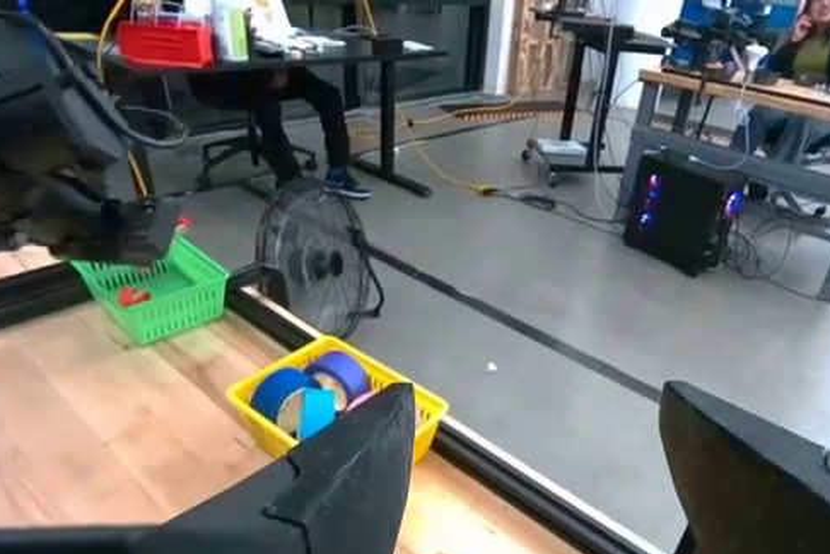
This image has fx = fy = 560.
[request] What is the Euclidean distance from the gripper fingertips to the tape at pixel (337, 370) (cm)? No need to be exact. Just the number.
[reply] 41
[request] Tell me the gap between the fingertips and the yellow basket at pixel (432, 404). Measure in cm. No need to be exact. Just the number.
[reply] 37
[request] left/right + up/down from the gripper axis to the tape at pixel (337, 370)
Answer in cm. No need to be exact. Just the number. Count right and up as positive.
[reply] -15, -17
